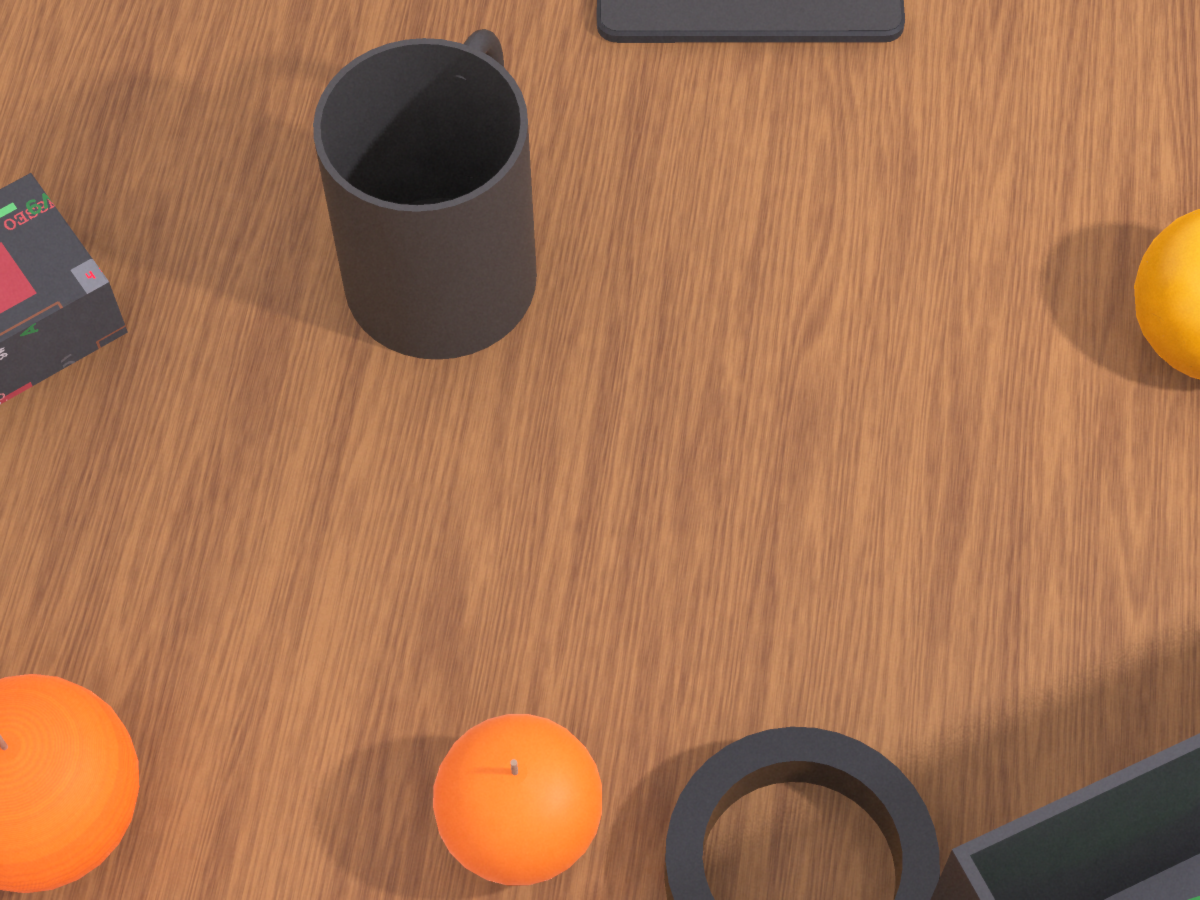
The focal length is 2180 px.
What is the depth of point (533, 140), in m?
1.02
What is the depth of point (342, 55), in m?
1.04
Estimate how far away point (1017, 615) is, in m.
0.90
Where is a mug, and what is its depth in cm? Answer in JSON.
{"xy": [424, 154], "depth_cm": 96.9}
